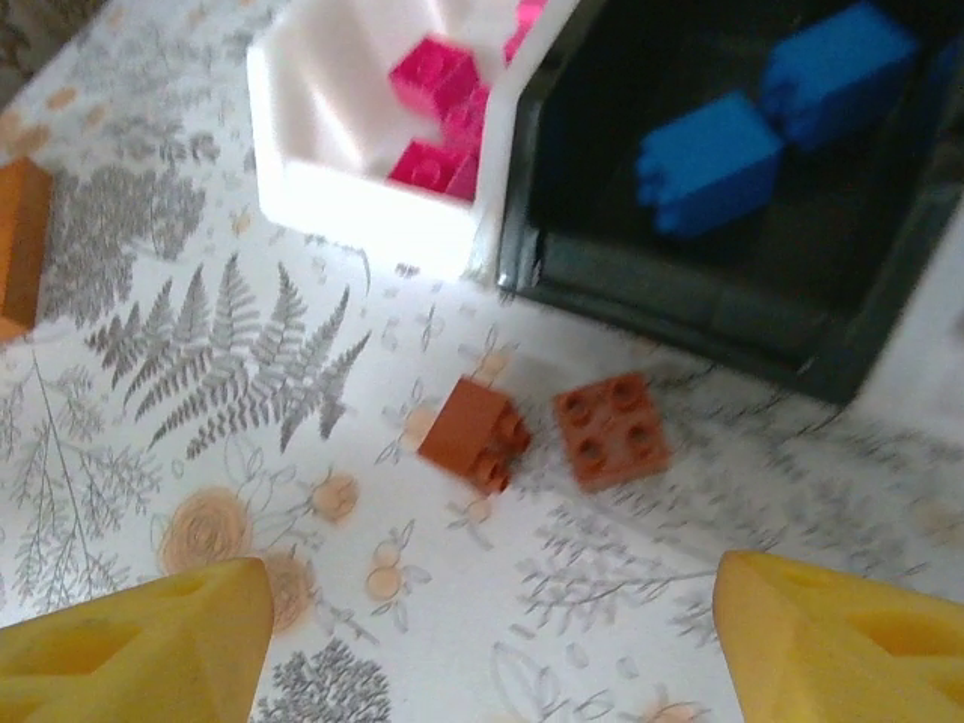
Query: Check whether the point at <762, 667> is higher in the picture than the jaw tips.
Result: nope
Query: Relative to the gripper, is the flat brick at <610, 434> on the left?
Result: nope
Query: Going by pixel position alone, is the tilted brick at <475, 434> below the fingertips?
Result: nope
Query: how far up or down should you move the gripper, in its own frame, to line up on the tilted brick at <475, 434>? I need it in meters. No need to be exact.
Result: 0.03 m down
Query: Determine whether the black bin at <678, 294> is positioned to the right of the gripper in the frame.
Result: yep
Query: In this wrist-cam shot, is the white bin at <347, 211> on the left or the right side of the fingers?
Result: left
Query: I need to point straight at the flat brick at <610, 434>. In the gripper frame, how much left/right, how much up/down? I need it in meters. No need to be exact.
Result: 0.04 m right and 0.03 m down
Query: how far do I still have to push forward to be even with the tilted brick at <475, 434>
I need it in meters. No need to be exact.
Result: 0.09 m
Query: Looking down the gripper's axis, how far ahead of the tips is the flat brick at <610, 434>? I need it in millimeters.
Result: 95 mm
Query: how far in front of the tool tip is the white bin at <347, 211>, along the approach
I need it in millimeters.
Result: 175 mm
